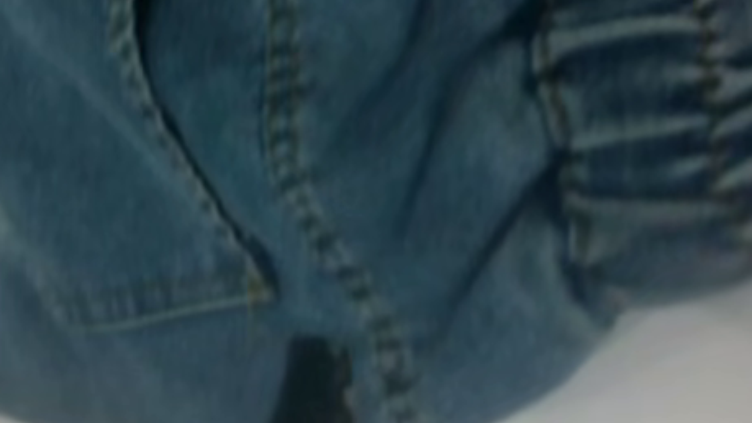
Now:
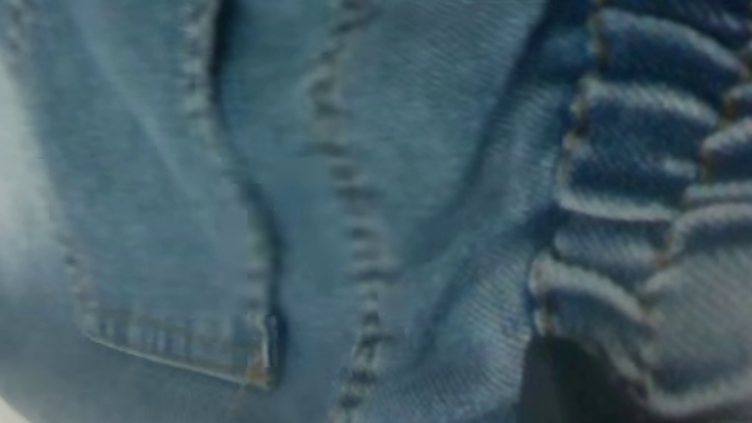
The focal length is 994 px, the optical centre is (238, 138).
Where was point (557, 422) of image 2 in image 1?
on the gripper
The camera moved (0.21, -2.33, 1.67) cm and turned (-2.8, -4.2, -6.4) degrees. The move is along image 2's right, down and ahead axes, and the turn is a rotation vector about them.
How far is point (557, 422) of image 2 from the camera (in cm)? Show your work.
In image 1: it moves with the camera, so can't triangulate
Depth ≈ 10.4 cm
